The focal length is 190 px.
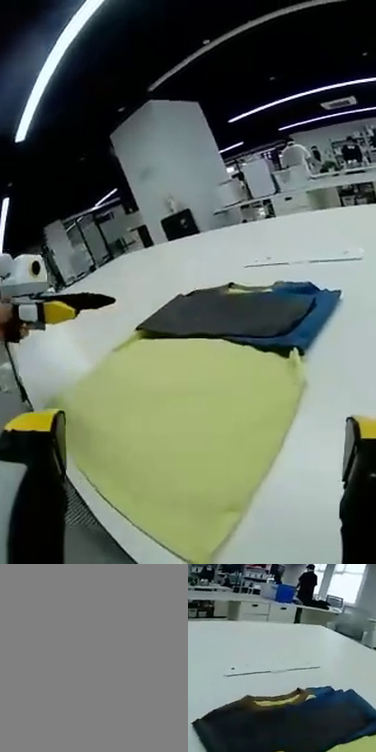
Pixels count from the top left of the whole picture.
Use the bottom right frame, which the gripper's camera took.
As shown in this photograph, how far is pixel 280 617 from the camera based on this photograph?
2.55 metres

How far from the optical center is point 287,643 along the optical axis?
0.77 meters

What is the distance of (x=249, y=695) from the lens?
0.38 m

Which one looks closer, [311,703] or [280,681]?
[311,703]

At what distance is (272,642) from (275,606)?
1823 millimetres

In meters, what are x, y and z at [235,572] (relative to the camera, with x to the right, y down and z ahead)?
(-1.701, -2.588, 5.567)

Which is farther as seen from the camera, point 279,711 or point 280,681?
point 280,681

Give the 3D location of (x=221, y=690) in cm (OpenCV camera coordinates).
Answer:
(-13.6, 6.4, 39.7)

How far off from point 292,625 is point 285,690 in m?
0.75

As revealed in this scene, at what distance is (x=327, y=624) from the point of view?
9.755 ft

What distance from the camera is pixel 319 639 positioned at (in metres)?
0.91

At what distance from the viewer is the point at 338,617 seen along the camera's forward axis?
9.701 ft

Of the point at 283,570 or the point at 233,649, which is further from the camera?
the point at 283,570

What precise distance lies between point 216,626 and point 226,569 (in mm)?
5532

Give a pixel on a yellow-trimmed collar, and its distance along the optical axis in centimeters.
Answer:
(257, 703), 35.7 centimeters

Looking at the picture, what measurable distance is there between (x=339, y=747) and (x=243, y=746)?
14.7 centimetres

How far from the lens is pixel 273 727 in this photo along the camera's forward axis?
29.4 cm

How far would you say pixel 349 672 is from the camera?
1.861 feet
